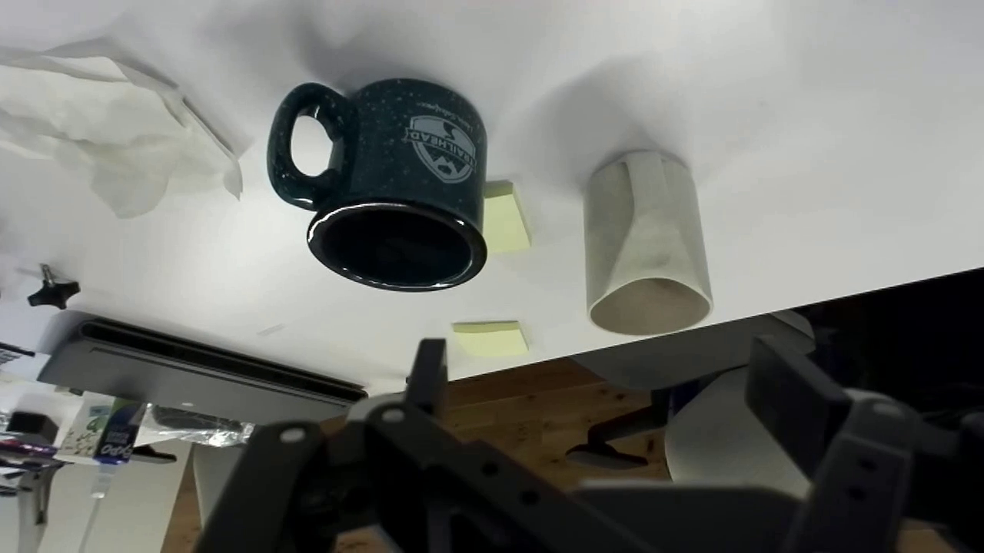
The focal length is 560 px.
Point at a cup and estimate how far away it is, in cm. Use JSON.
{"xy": [643, 239], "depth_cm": 32.7}
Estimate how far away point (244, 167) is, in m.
0.403
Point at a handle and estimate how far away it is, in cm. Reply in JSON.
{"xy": [312, 100], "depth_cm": 31.3}
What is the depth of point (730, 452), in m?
1.331
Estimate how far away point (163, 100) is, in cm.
34.0
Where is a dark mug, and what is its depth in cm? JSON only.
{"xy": [394, 194], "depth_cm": 28.6}
